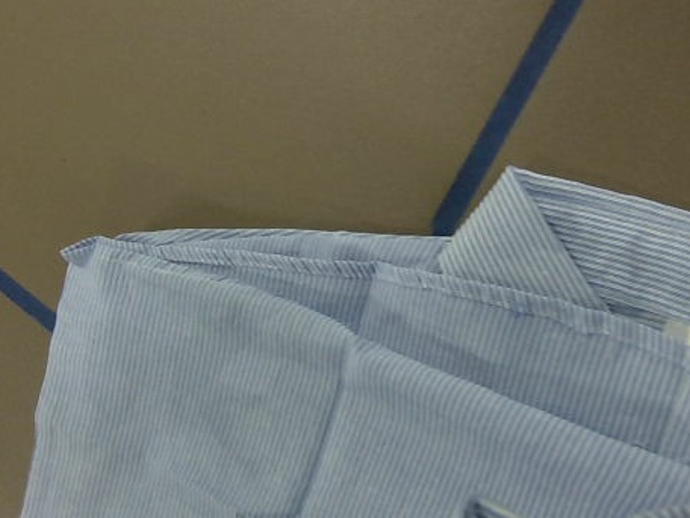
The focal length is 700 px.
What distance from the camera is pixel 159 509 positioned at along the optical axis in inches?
12.78

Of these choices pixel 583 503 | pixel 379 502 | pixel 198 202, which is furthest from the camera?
pixel 198 202

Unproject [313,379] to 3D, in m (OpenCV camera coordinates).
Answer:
(-0.013, 0.050, 0.288)

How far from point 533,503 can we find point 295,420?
0.330 feet

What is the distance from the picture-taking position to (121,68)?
0.341 meters

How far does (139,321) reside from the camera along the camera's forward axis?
0.314 metres

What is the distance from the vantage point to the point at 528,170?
0.861 feet

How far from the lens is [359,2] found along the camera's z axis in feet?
0.954

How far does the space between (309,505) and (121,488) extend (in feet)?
0.344

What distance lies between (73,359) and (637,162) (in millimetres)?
260

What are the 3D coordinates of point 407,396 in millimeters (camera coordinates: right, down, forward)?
(24, 53, 271)

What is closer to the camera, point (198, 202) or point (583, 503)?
point (583, 503)

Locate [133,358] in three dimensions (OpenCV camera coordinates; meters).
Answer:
(-0.095, 0.045, 0.320)

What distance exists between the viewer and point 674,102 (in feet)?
0.793

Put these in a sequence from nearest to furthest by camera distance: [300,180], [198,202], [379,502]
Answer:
[379,502] < [300,180] < [198,202]

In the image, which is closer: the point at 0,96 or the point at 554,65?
the point at 554,65

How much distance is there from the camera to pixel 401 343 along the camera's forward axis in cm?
27.4

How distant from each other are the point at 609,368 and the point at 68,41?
295 mm

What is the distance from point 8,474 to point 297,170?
0.225m

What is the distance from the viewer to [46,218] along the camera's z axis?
0.359 m

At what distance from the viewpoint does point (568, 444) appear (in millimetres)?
242

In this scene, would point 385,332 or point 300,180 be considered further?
point 300,180

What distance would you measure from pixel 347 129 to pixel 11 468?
0.818 ft
